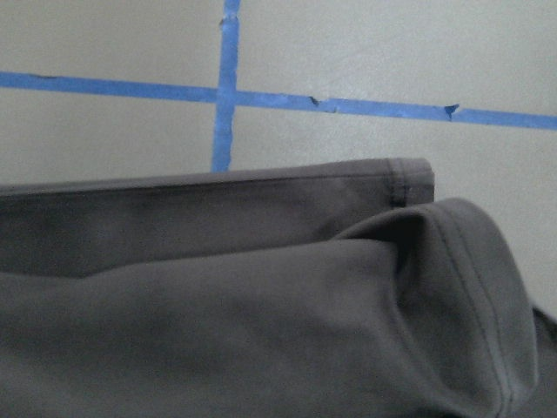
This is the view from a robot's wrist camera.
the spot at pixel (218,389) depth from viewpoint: 154 millimetres
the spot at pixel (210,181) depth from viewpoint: 187 millimetres
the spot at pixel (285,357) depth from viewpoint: 160 millimetres
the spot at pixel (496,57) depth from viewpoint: 259 millimetres
